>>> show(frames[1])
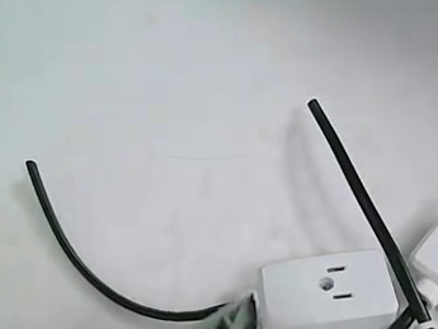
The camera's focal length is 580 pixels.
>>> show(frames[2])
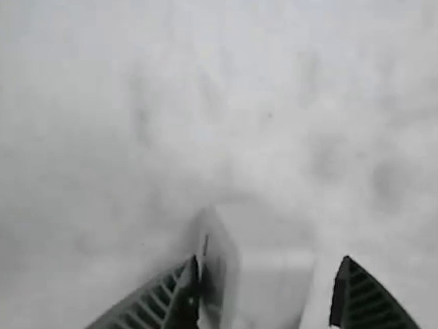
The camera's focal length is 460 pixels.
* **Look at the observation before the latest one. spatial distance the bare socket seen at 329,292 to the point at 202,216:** 7cm
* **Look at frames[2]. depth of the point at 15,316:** 13cm
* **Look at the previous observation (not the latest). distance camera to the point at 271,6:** 31cm
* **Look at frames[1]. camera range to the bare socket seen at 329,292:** 19cm
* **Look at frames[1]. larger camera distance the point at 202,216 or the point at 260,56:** the point at 260,56
